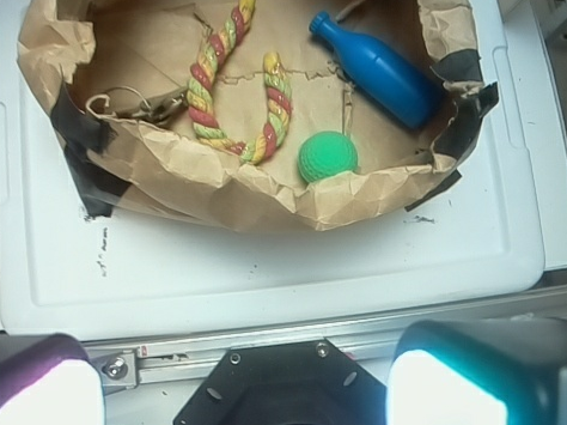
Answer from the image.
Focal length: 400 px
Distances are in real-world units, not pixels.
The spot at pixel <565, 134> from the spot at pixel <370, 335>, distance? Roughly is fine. about 227mm
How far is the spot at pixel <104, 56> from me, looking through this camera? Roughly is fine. about 289mm
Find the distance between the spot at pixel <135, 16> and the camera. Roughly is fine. about 295mm
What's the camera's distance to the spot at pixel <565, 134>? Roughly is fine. about 328mm
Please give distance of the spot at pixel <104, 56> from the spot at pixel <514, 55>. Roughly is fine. about 328mm
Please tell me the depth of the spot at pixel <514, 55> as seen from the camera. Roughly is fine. about 330mm
